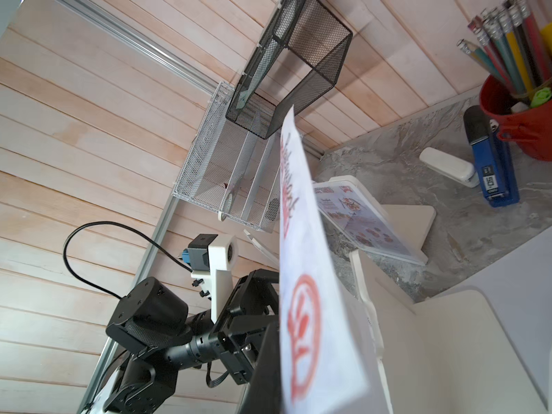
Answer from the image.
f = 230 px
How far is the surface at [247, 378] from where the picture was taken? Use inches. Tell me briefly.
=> The depth of the surface at [247, 378] is 9.9in.
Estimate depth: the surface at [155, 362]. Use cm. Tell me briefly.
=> The depth of the surface at [155, 362] is 29.2cm.
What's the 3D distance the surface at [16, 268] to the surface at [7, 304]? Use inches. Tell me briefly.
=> The surface at [7, 304] lies at a distance from the surface at [16, 268] of about 3.3in.
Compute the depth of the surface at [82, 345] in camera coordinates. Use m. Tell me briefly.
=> In this image, the depth of the surface at [82, 345] is roughly 0.648m.
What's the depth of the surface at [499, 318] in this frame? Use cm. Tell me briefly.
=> The surface at [499, 318] has a depth from the camera of 30.0cm.
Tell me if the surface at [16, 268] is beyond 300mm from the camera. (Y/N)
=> Y.
